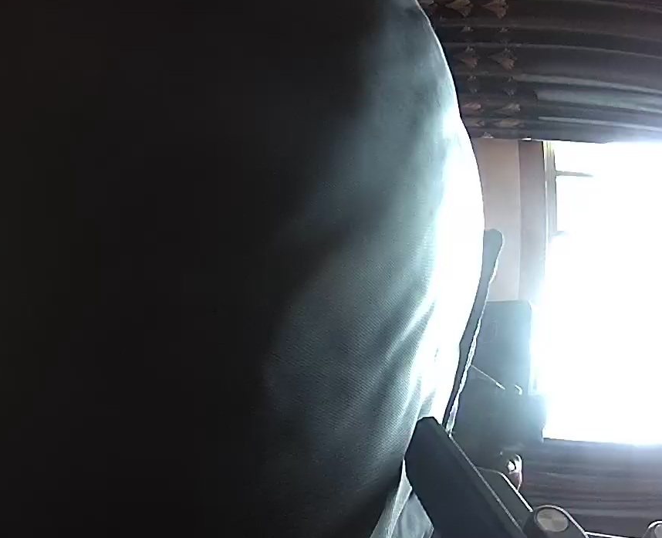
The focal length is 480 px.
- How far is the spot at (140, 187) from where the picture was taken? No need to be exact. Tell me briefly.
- Along the camera's viewing axis, the spot at (140, 187) is 59 mm out.
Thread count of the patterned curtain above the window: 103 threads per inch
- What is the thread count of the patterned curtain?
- 103 threads per inch
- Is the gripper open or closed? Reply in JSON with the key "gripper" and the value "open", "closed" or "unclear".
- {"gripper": "unclear"}
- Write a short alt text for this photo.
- Dark fabric beside a bright window
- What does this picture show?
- A large piece of dark fabric fills much of the view, with a brightly lit window and a patterned curtain or shade on the right.
